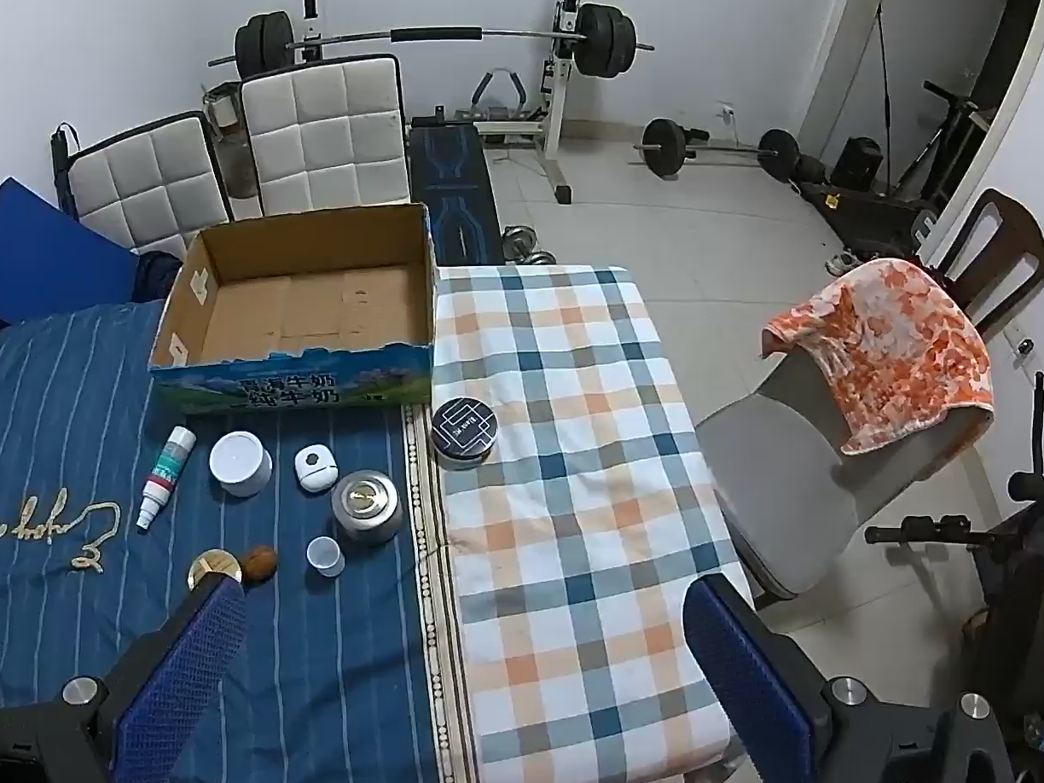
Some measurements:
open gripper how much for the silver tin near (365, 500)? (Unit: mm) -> approximately 65 mm
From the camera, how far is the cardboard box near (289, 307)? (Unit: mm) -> approximately 678 mm
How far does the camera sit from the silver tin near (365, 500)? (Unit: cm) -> approximately 50.1 cm
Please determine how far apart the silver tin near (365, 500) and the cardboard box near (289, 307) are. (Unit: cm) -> approximately 32.6 cm
